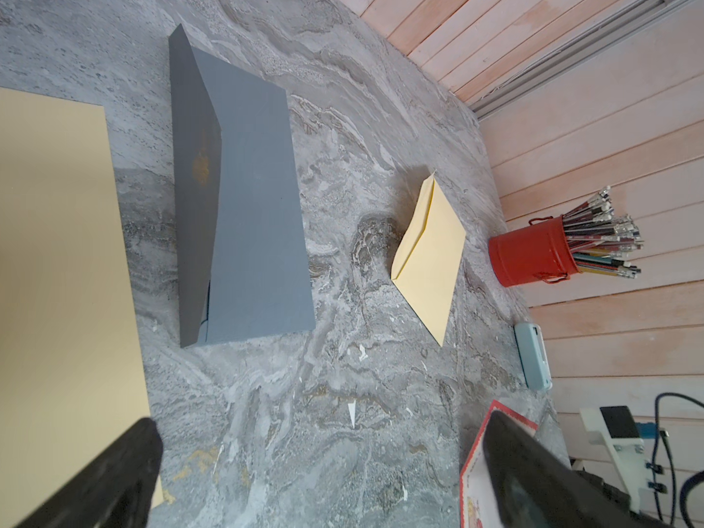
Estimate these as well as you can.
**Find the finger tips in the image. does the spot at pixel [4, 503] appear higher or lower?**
Lower

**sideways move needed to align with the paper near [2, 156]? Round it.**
Left 16cm

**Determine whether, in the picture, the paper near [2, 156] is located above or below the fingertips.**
Above

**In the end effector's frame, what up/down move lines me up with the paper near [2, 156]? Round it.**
Up 5cm

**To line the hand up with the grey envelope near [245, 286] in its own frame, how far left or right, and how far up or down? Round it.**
Left 6cm / down 5cm

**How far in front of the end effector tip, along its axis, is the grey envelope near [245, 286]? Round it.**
Roughly 14cm

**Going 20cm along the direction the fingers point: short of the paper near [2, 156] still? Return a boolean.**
False

